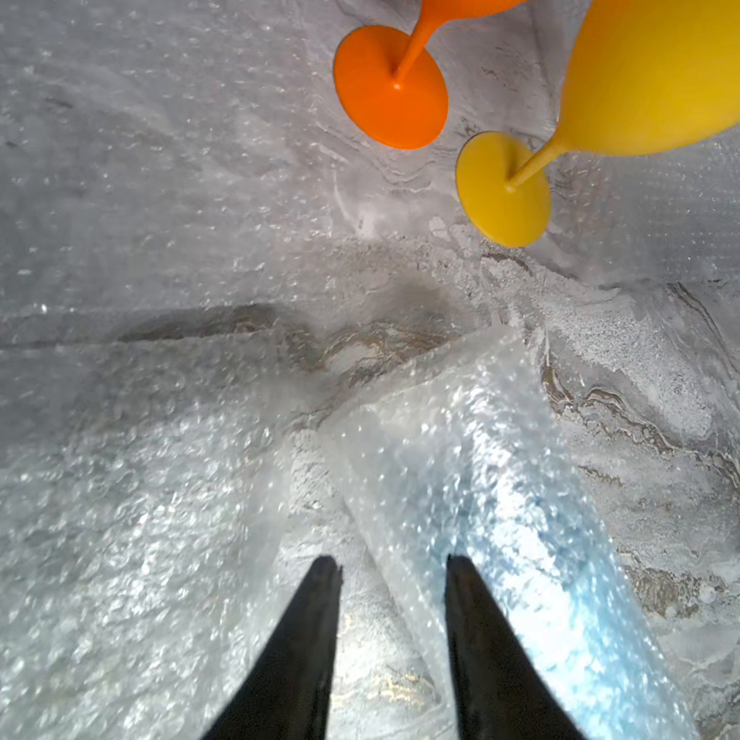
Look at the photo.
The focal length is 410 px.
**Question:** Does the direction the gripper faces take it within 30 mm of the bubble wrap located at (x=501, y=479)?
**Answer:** no

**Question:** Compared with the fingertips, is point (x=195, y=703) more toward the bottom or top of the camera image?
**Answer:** Point (x=195, y=703) is closer to the bottom edge than the fingertips.

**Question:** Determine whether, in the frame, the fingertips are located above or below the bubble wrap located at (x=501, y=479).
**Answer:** In the frame, the fingertips are below the bubble wrap located at (x=501, y=479).

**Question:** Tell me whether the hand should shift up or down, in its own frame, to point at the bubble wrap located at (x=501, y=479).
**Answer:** You'd move down.

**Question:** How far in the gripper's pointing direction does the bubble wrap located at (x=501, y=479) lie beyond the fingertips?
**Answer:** 70 mm in the pointing direction.

